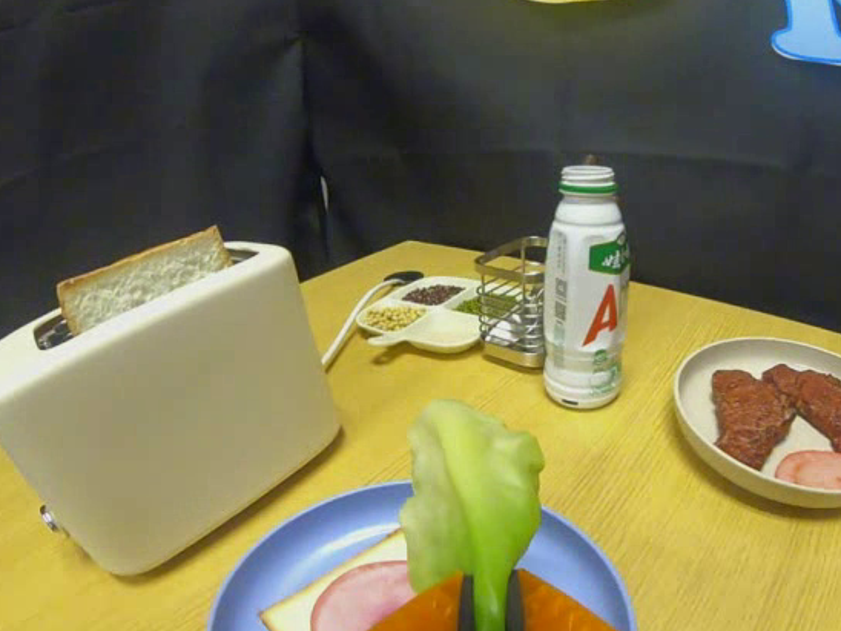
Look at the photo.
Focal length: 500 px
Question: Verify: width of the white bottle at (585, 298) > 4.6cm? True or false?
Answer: True

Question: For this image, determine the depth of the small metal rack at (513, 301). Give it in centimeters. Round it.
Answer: 45

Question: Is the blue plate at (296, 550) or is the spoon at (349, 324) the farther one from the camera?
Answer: spoon

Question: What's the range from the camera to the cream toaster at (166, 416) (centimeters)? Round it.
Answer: 24

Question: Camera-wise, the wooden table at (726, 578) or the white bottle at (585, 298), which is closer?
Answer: wooden table

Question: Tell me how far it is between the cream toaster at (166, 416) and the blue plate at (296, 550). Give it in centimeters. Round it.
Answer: 12

